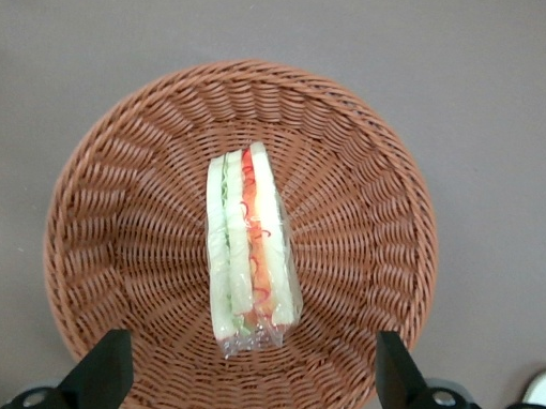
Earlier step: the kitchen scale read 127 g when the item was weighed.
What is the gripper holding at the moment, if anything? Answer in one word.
Nothing

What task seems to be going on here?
The robot seems to be either picking up a wrapped sandwich from a wicker basket or has just placed it there.

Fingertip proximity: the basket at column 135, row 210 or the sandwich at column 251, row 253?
the sandwich

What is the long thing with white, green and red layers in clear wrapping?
A wrapped sandwich

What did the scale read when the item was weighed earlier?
The scale read 127 g.

